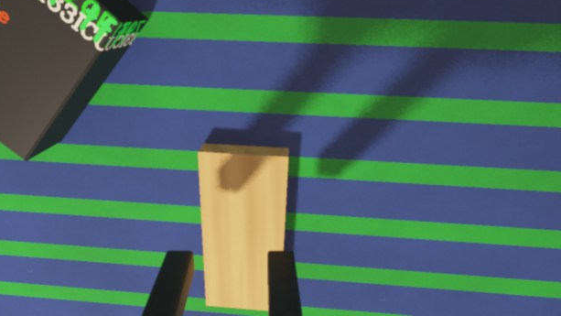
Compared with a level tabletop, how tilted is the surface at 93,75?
90 deg
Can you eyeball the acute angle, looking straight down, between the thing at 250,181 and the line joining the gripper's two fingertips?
89 deg
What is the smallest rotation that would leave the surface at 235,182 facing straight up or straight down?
0 deg
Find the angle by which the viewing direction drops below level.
66 deg
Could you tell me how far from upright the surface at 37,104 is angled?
90 deg
